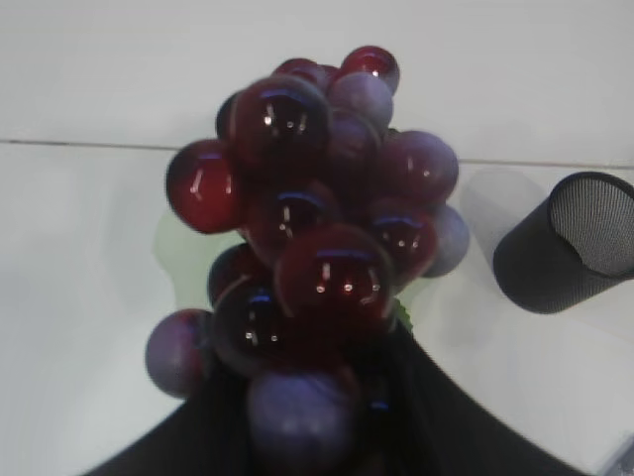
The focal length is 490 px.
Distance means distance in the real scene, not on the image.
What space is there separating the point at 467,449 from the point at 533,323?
15.53 inches

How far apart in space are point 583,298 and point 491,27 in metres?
0.33

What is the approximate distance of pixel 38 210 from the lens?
17.05 inches

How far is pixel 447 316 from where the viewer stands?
0.42 metres

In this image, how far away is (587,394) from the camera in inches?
15.70

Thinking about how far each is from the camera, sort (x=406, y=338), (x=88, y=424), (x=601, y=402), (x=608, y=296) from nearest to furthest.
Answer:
(x=406, y=338) < (x=88, y=424) < (x=601, y=402) < (x=608, y=296)

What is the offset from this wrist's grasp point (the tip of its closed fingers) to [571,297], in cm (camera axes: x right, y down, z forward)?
(19.6, 2.7, 26.3)

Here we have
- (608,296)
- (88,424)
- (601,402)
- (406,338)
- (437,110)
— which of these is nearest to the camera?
(406,338)

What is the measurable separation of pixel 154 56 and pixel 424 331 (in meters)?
0.38

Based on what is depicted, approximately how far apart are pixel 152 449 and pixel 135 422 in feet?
1.13

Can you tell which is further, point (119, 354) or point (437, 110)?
point (437, 110)

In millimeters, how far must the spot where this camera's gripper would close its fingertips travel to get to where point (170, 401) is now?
299

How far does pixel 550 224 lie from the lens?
1.144 ft

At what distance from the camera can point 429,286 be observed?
16.87 inches

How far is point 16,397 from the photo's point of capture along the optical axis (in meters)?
0.37

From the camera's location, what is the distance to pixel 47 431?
363mm

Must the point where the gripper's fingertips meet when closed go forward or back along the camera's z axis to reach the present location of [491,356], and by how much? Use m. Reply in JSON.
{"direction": "forward", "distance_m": 0.286}

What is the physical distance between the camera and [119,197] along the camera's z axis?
1.454ft

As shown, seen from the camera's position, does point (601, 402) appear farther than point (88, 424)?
Yes

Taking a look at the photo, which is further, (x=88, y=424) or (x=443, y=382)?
(x=88, y=424)

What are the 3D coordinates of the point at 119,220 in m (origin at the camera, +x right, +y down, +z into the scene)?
(-0.176, -0.001, 0.434)

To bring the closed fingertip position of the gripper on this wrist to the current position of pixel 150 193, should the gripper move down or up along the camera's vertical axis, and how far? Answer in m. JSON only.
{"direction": "up", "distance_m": 0.058}

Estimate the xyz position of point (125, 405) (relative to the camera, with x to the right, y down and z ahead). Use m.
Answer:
(-0.146, 0.139, 0.374)

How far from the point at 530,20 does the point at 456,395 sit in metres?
0.59

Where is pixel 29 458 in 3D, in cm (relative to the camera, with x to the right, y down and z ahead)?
(-20.9, 17.1, 35.5)

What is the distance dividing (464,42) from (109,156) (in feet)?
1.29

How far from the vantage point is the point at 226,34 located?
0.53 metres
